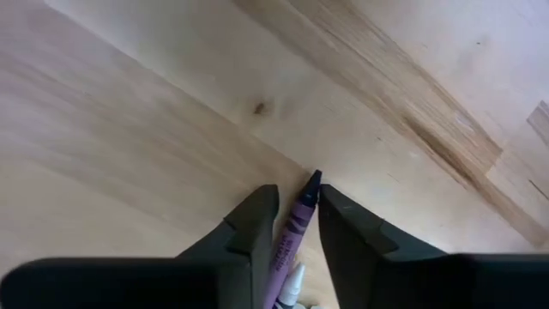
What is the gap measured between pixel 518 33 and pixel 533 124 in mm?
45

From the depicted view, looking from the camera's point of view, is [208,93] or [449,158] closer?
[208,93]

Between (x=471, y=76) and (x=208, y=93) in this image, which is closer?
(x=208, y=93)

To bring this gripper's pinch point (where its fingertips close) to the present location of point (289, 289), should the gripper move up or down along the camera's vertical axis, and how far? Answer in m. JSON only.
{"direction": "down", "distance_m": 0.039}

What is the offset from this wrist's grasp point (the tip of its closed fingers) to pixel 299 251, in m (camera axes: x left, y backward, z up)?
(-0.001, -0.013, -0.024)

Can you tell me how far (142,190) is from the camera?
10.0 cm

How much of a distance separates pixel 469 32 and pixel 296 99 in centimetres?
7.7

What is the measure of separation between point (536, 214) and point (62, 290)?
8.11 inches

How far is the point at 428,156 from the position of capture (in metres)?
0.12

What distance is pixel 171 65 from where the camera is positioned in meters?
0.09

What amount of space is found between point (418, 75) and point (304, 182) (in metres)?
0.06

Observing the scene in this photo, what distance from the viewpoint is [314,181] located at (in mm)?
110

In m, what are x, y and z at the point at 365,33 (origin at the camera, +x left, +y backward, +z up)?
(-0.035, -0.103, 0.045)

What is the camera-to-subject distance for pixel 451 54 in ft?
0.37

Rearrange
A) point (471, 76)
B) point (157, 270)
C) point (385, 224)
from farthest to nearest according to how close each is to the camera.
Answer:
point (471, 76), point (385, 224), point (157, 270)

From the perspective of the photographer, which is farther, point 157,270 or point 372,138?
point 372,138

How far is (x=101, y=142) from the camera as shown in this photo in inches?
3.64

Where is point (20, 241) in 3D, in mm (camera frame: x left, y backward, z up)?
(87, -95, -30)

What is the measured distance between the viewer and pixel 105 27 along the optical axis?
0.08 m

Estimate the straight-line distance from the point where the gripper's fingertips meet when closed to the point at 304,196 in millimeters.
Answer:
3

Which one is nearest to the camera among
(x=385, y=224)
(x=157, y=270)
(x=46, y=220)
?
(x=157, y=270)

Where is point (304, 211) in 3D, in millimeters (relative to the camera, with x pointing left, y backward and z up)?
(-13, -110, -23)

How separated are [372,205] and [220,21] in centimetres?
9.7

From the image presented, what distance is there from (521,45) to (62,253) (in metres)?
0.20

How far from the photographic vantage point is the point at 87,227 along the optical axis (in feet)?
0.32

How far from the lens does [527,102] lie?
128 mm

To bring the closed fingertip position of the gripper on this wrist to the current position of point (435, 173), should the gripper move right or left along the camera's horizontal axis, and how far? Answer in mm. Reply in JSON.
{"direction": "right", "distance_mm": 65}
